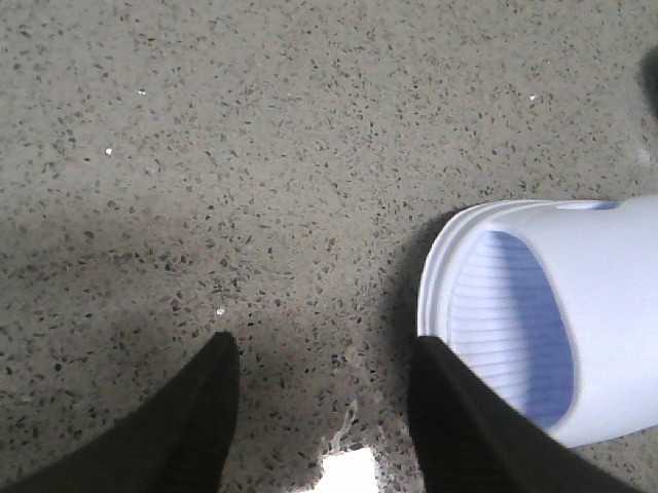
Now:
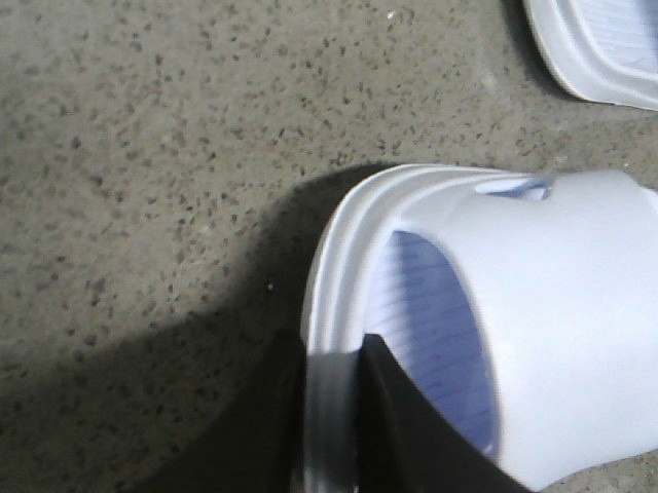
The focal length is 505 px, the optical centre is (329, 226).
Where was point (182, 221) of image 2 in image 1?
[377, 215]
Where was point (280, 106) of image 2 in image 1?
[444, 153]
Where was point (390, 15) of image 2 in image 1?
[532, 98]
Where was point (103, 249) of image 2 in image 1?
[334, 223]
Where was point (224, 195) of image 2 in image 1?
[404, 204]
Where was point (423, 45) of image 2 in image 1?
[560, 118]
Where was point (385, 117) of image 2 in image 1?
[525, 166]
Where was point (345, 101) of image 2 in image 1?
[493, 153]
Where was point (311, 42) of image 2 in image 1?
[469, 115]
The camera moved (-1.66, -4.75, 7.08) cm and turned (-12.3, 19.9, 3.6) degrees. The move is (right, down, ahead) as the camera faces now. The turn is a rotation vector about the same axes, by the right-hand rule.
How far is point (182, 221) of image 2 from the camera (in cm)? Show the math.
Match in image 1: (377, 215)
Lens distortion: small
Corrected for the turn = (377, 215) rotated by (12.3, -19.9, -3.6) degrees = (192, 104)
Disparity in y = 104 - 221 = -117 px
Pixels from centre = 104 - 226 = -122 px
Depth = (focal length * move down - pixels from centre * move ahead) / disparity = (505 * (-4.75) - (-122) * 7.08) / (-117) = (-2398.75 - (-863.76)) / (-117) = -1534.99 / (-117) = 13.1 cm
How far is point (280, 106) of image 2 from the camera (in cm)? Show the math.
Match in image 1: (444, 153)
Lens distortion: small
Corrected for the turn = (444, 153) rotated by (12.3, -19.9, -3.6) degrees = (259, 36)
Disparity in y = 36 - 106 = -70 px
Pixels from centre = 36 - 226 = -190 px
Depth = (focal length * move down - pixels from centre * move ahead) / disparity = (505 * (-4.75) - (-190) * 7.08) / (-70) = (-2398.75 - (-1345.2)) / (-70) = -1053.55 / (-70) = 15.1 cm
